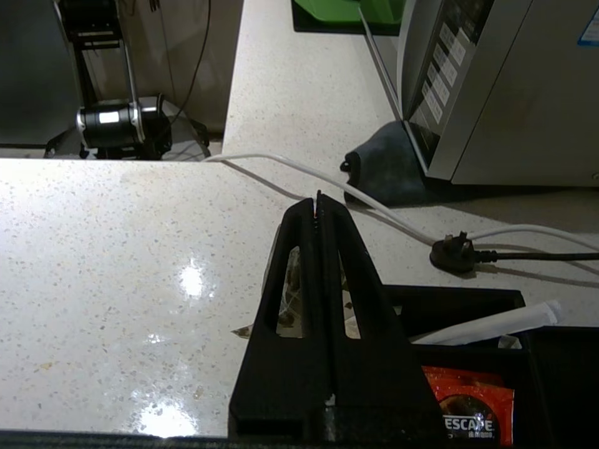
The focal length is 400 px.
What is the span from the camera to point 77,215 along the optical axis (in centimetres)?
40.0

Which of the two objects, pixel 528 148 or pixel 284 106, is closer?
pixel 528 148

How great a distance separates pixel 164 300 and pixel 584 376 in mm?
336

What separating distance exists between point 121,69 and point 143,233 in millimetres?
1057

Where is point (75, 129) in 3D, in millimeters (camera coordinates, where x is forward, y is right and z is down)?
(1452, -827, -351)

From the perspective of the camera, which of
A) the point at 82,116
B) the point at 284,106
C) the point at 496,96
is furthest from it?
the point at 82,116

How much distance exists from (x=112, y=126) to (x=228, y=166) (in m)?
0.873

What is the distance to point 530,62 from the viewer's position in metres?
0.342

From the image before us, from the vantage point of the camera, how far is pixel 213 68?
4.947ft

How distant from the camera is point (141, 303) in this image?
1.111 ft

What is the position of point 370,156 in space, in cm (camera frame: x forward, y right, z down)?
(44.1, 7.7, -7.4)

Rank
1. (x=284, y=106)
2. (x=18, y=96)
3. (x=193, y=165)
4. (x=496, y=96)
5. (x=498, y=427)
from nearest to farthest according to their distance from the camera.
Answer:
(x=498, y=427) < (x=496, y=96) < (x=193, y=165) < (x=284, y=106) < (x=18, y=96)

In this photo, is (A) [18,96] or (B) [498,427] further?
(A) [18,96]

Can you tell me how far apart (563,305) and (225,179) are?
1.167ft

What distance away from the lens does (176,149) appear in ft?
4.544

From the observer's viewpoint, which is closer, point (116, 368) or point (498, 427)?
point (498, 427)

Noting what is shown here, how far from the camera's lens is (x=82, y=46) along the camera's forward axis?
1121mm

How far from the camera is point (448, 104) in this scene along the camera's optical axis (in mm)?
387

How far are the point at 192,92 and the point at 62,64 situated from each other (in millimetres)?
459

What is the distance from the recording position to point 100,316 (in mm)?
326

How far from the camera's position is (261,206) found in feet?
1.406

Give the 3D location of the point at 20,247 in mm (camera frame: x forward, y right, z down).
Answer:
(368, -263, 21)

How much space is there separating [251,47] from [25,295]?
0.528m
